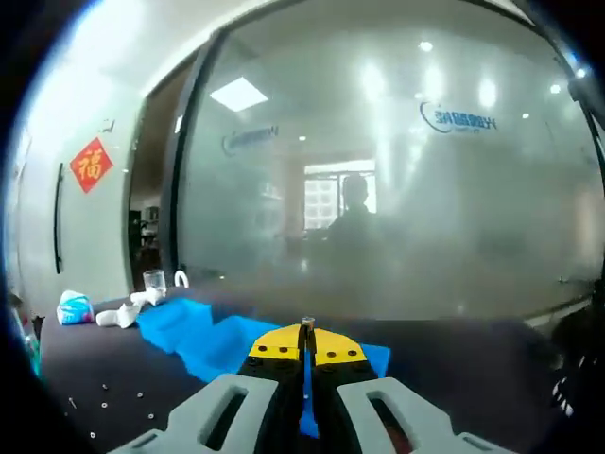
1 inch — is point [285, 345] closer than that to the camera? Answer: No
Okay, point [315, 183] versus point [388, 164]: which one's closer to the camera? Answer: Point [388, 164]
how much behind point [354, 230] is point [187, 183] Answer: Approx. 9.0 inches
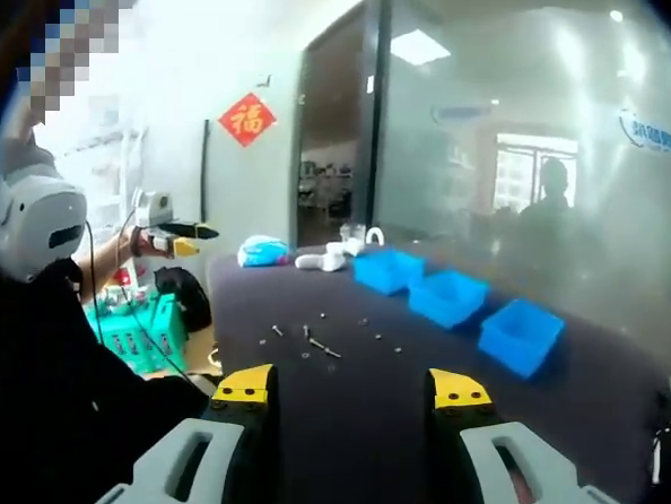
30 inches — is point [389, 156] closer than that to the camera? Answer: No
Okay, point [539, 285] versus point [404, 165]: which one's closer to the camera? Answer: Point [539, 285]
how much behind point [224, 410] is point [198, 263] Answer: Approx. 63.3 inches
